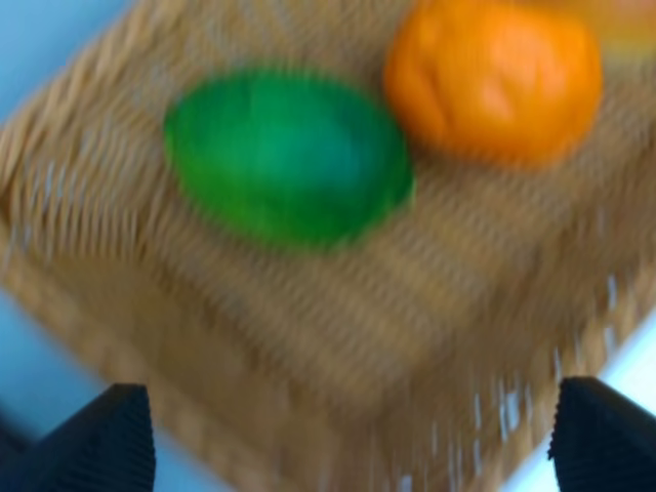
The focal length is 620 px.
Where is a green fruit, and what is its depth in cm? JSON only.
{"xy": [287, 154], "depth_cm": 20.1}
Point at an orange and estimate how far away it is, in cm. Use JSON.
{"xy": [497, 77], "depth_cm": 17.1}
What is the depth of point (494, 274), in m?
0.252
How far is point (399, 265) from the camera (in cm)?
25.5
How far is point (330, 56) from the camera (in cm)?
26.1
